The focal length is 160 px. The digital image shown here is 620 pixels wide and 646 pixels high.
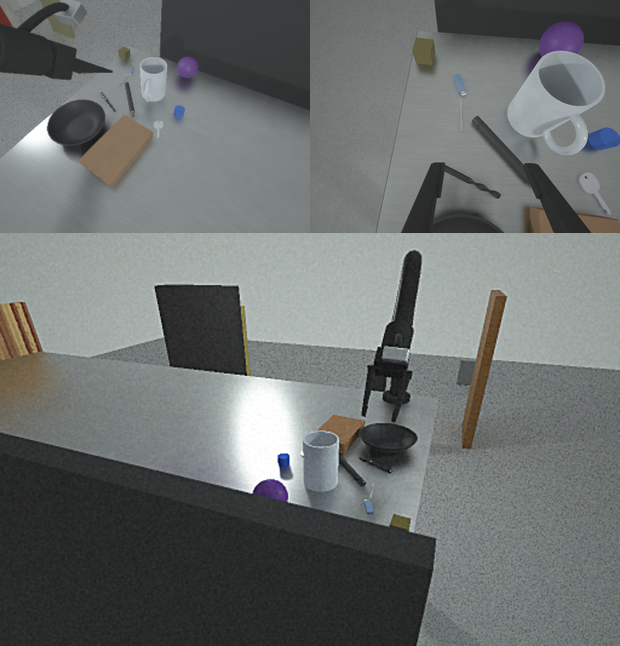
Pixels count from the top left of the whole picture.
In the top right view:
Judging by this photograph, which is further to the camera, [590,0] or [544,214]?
[590,0]

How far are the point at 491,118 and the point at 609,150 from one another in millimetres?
185

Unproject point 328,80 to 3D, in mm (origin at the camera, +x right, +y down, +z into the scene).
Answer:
(-970, -256, 1169)

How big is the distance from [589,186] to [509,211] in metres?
0.118

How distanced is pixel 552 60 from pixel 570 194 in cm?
17.8

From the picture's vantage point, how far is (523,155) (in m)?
0.241

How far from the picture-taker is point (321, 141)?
1.004 m

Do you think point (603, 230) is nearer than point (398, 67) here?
Yes

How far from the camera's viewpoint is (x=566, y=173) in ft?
0.770

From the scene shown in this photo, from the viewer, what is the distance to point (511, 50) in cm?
31.9

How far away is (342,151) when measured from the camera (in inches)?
38.92

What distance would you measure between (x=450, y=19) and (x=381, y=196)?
945 mm

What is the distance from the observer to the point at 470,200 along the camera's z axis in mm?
215

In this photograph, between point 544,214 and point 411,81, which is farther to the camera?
point 411,81

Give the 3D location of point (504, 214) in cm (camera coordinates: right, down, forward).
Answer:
(5.1, 12.5, 21.1)

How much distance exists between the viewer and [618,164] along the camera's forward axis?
24.4cm

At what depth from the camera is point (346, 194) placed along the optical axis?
903mm
